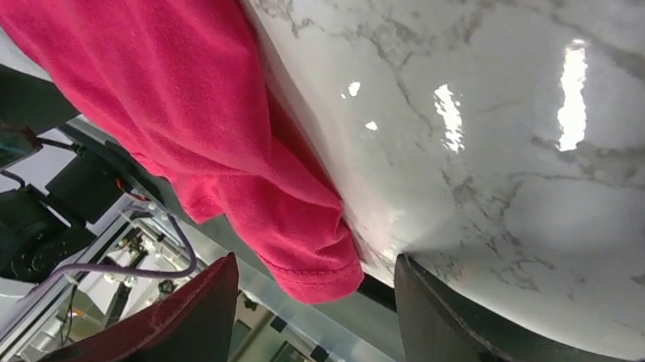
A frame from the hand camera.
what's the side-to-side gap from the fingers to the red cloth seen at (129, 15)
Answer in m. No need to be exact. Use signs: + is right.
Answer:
-0.04
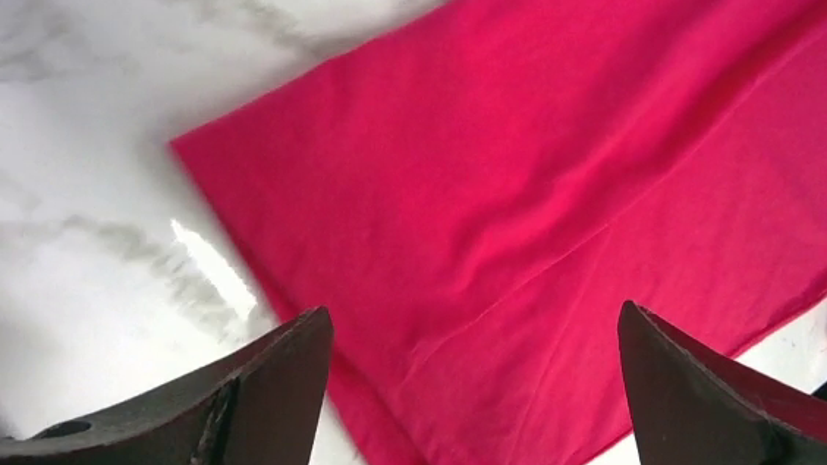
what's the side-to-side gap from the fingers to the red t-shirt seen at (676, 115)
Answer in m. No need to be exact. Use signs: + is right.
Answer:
0.10
